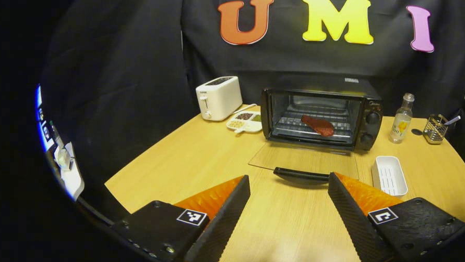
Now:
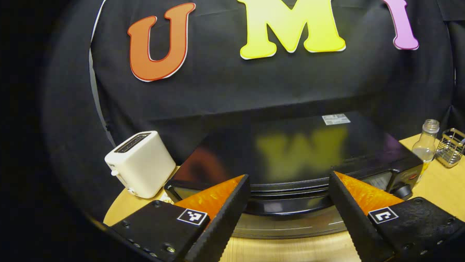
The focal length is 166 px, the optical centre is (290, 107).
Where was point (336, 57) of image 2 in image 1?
[365, 48]
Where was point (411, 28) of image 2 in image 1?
[429, 35]
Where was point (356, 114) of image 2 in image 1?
[365, 81]
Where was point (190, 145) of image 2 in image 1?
[256, 89]
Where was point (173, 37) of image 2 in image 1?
[257, 18]
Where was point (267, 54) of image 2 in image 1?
[319, 39]
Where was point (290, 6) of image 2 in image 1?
[338, 9]
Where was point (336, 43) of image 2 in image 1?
[367, 38]
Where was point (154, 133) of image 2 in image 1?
[235, 77]
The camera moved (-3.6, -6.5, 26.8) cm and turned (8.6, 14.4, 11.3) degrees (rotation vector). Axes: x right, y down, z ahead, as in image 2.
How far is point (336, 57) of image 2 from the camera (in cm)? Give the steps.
In image 1: (365, 48)
Lens distortion: too large to triangulate
Estimated depth ≈ 45.8 cm
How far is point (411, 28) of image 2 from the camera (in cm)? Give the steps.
In image 1: (429, 35)
Lens distortion: too large to triangulate
Estimated depth ≈ 45.2 cm
